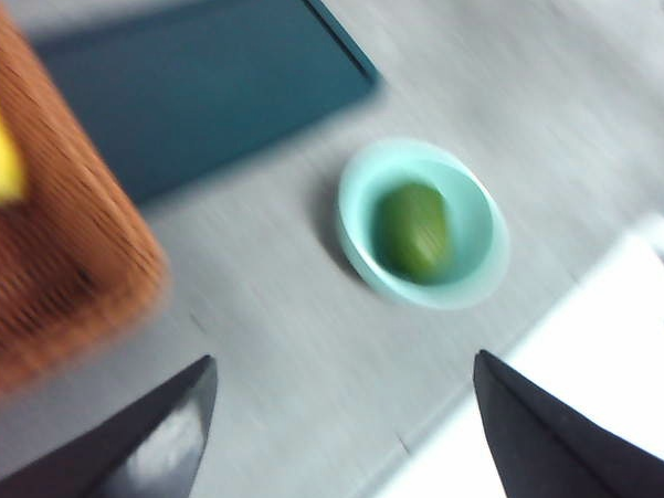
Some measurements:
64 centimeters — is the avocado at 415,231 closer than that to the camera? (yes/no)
yes
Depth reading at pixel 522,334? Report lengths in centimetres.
40 centimeters
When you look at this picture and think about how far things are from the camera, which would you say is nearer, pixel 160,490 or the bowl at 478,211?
pixel 160,490
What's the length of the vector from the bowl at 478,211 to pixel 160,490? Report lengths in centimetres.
33 centimeters
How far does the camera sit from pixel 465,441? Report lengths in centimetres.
35 centimeters
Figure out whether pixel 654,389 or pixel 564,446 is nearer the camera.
pixel 564,446
